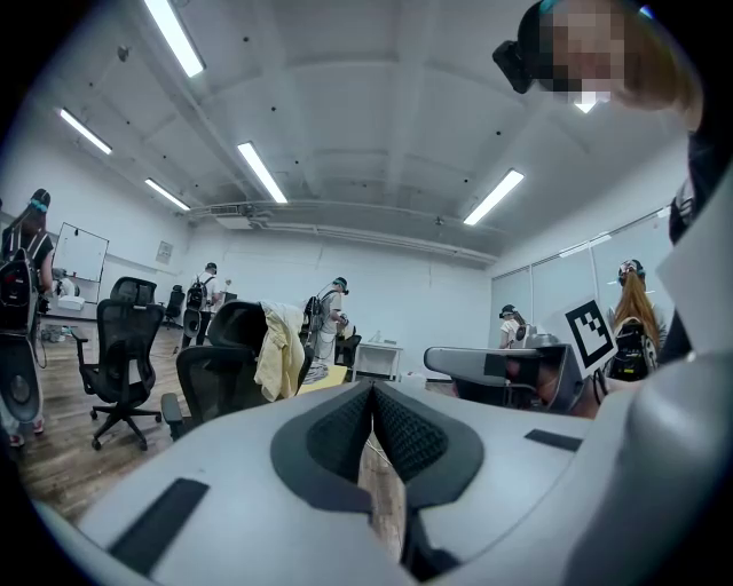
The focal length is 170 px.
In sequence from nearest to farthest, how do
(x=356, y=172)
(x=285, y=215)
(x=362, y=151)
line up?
(x=362, y=151), (x=356, y=172), (x=285, y=215)

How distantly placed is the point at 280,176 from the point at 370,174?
6.220 feet

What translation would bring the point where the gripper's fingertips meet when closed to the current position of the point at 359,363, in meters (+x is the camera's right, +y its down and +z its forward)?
(-0.206, 1.446, 3.489)

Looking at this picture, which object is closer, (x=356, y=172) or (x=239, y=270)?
(x=356, y=172)

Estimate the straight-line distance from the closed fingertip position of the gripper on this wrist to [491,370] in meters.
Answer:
0.108

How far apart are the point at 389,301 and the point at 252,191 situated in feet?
13.023

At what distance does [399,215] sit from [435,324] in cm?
251.3

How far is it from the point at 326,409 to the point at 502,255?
4.388 m

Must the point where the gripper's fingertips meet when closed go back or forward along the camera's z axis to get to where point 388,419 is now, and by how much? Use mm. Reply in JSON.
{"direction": "back", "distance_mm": 25}

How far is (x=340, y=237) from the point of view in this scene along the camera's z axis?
11.495 ft

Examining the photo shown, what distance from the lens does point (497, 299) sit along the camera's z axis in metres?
3.250

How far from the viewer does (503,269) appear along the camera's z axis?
3.125 meters

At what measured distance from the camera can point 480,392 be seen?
0.143 meters

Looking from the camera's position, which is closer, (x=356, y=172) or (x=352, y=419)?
(x=352, y=419)

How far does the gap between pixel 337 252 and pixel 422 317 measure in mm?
2353

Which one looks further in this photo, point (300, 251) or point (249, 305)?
point (300, 251)

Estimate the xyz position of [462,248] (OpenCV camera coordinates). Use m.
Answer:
(1.974, -0.962, 3.316)

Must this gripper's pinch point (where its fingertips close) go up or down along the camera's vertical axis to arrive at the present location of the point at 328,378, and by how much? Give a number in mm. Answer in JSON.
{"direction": "down", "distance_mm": 521}

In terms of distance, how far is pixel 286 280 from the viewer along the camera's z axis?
3.692 meters

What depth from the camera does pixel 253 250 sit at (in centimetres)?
378.5

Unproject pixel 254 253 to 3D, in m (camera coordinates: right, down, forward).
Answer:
(-2.801, -1.017, 3.774)

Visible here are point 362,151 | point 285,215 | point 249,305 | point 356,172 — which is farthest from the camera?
point 285,215

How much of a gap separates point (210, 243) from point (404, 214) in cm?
529.5

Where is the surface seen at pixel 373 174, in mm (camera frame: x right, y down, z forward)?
(110, -2308, 2927)

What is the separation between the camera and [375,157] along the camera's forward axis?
8.318 feet

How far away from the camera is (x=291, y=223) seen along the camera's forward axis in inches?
135.23

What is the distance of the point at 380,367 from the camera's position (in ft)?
11.695
